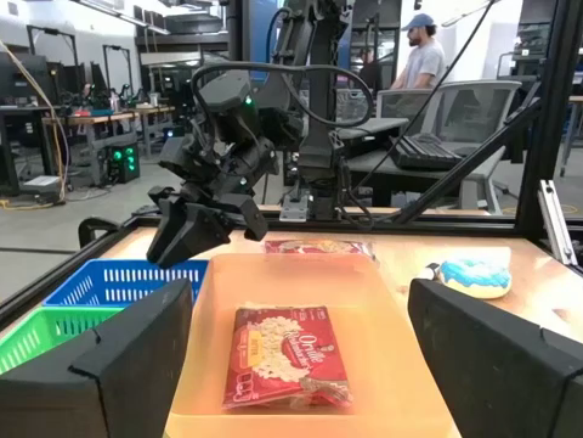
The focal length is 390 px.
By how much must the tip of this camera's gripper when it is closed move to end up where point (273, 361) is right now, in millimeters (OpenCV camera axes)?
(-18, 108, 242)

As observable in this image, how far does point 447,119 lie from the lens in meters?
1.886

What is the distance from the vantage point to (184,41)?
4.985 meters

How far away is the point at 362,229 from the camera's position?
2.445ft

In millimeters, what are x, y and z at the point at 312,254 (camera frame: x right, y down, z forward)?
(24, 43, 473)

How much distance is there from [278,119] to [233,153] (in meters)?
0.073

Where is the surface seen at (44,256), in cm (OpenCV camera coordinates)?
(-174.9, 26.2, 264.5)

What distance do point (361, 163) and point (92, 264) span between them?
825 mm

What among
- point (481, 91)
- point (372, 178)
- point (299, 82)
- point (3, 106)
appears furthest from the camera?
point (3, 106)

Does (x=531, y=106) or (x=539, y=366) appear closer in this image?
(x=539, y=366)

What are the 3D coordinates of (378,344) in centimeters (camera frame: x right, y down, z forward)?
(8.8, 12.8, 40.7)

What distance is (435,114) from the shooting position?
1898 millimetres

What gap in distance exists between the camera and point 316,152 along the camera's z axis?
2.293ft

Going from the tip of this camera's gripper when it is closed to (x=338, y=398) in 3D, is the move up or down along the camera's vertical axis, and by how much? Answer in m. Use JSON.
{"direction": "down", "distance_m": 0.126}

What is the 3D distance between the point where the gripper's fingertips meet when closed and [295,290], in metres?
0.373

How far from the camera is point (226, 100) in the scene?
420mm

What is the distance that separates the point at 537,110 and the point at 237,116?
534mm

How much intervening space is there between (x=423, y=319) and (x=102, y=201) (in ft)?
14.365

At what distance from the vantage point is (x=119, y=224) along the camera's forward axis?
69.8 centimetres

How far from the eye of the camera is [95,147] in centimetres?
429.9

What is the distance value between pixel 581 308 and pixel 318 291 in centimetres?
31.7

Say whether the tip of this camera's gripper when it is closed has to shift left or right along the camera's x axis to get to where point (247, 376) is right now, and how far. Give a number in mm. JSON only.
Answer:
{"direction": "left", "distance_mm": 41}

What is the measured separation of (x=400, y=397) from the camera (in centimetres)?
34.1

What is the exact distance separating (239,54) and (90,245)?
69.7 cm

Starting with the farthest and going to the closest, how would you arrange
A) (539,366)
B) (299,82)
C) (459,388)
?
(299,82) → (459,388) → (539,366)

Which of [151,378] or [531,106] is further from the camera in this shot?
[531,106]

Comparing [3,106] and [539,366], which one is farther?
[3,106]
